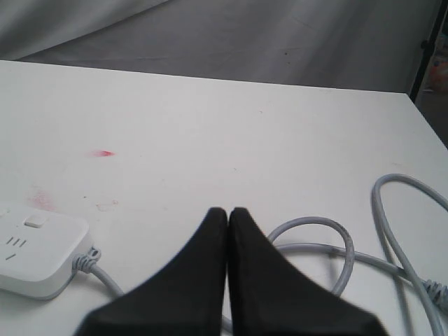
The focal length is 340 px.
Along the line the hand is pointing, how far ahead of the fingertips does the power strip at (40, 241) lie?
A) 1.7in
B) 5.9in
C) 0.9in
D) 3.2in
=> B
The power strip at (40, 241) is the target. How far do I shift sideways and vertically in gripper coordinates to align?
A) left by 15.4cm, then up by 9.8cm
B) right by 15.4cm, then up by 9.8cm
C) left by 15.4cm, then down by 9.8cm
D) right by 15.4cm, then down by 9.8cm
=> C
